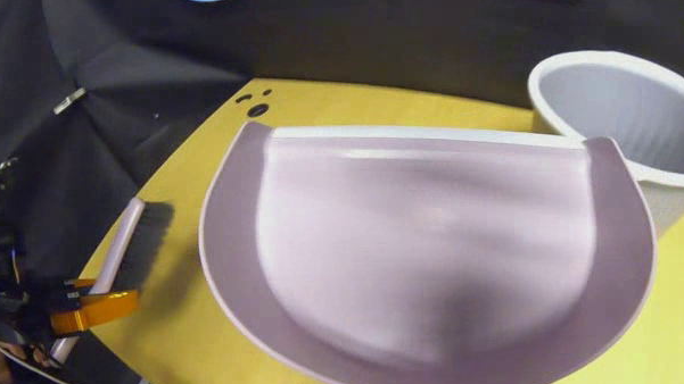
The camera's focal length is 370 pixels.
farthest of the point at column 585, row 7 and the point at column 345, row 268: the point at column 585, row 7
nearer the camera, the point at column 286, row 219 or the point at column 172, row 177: the point at column 286, row 219
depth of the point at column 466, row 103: 69.1 cm
